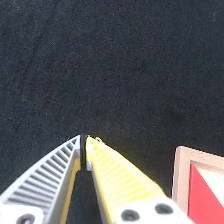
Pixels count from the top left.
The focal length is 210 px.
Tell me the distance between the camera and the tray @ column 180, row 177. (in cm) Answer: 17.9 cm.
Quick check: how far is the point at column 198, row 120 from the tray @ column 180, row 177 in cm? Answer: 6.2 cm.
What's the depth to the point at column 161, row 135 in cm? Answer: 19.7 cm.
Give the 3D distance separating the point at column 105, row 62 and the point at column 135, row 50. (in cm) Answer: 3.7 cm.
Could you work out the distance between the point at column 90, row 184 and the point at column 173, row 151 in cm? Answer: 7.9 cm.
